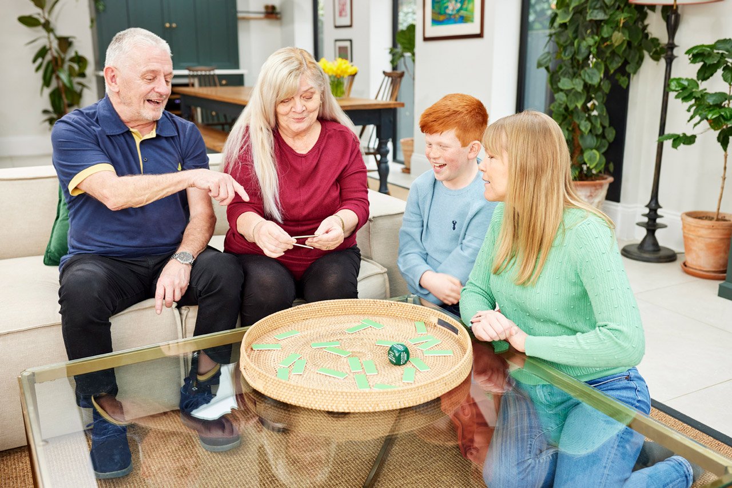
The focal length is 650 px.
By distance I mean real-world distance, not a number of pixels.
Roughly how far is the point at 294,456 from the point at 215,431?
16 centimetres

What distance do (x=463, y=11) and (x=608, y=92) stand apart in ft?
5.03

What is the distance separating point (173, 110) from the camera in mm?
7879

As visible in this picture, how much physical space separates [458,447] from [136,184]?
1155 millimetres

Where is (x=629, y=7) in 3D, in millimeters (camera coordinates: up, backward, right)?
(1242, -3416, 1380)

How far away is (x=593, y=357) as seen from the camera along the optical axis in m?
1.25

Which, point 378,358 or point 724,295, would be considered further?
point 724,295

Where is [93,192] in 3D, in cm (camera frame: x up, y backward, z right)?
(14, -179, -75)

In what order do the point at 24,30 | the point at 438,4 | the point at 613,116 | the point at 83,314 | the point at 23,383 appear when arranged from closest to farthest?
the point at 23,383, the point at 83,314, the point at 613,116, the point at 438,4, the point at 24,30

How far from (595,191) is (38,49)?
19.9 ft

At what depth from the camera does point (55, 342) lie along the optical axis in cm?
171

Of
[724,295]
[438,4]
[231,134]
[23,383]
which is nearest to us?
[23,383]

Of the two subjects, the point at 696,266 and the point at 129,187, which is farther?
the point at 696,266

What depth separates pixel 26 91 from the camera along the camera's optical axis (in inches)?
276

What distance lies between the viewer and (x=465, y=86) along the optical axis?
498 centimetres

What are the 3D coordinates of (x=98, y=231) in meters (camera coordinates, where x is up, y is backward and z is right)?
(0.04, -1.86, -0.76)

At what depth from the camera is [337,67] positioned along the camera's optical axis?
15.2ft

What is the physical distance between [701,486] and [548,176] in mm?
624

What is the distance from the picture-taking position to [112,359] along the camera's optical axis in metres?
1.33

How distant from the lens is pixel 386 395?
110cm

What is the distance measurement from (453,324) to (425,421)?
34 cm

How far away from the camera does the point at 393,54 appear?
628cm
